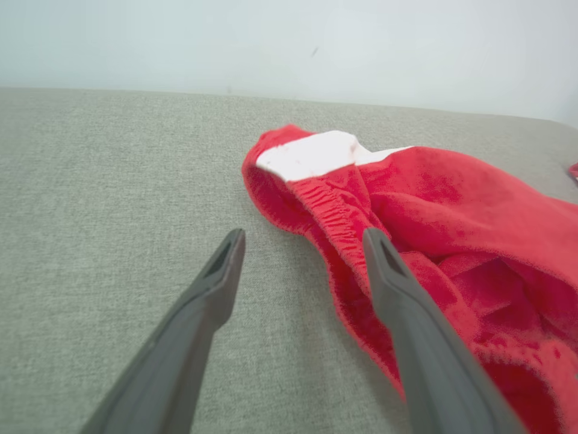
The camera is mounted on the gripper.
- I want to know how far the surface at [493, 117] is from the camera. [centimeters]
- About 42.4 cm.
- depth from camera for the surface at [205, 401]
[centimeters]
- About 12.0 cm.
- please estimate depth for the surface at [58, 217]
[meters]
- About 0.163 m.
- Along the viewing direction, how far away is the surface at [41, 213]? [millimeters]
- About 163 mm.
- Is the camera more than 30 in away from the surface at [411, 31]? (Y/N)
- N.
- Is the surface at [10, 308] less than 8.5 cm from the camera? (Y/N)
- N.
